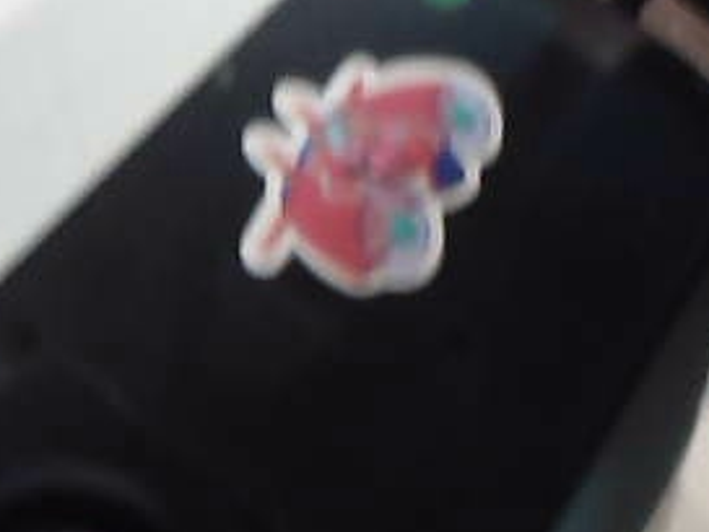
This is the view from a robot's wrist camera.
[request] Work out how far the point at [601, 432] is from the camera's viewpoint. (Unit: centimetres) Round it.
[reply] 17 cm or so.
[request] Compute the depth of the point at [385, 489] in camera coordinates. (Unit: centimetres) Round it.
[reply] Somewhere near 15 cm.
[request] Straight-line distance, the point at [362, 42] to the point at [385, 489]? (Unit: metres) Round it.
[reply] ~0.07 m
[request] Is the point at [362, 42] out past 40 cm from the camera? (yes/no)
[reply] no
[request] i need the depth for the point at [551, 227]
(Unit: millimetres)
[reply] Looks like 180 mm.
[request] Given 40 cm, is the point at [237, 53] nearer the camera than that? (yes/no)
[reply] yes
